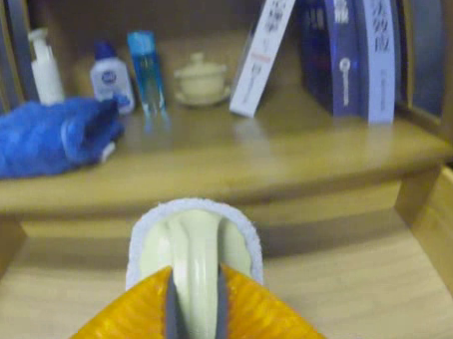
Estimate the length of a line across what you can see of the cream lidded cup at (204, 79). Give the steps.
True span ≈ 7.7 cm
Edge pixels: (173, 79), (226, 79)
Span in pixels = 226 − 173 = 53 px
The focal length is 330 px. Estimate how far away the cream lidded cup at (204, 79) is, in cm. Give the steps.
Distance = focal length × true span ÷ span in pixels = 330 × 7.7 ÷ 53 = 47.9 cm
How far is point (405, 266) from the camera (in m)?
0.266
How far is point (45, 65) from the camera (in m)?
0.456
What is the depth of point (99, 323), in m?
0.089
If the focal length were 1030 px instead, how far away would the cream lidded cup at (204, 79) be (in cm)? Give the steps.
Distance = focal length × true span ÷ span in pixels = 1030 × 7.7 ÷ 53 = 149.6 cm
